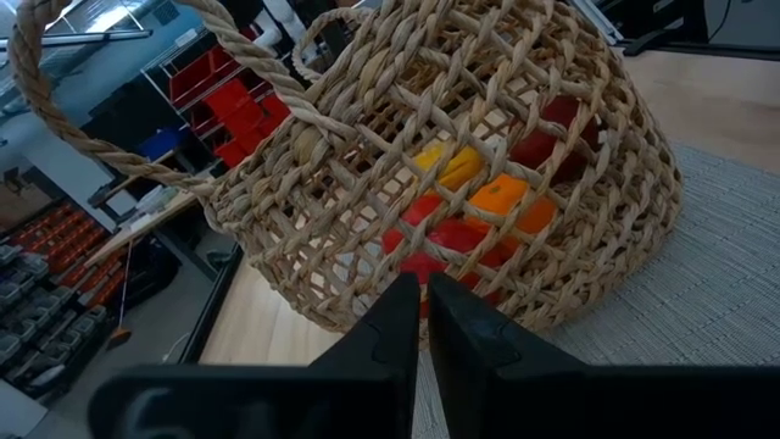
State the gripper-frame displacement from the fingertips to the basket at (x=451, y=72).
Right: 0.7 inches, then up: 2.3 inches, then forward: 4.1 inches
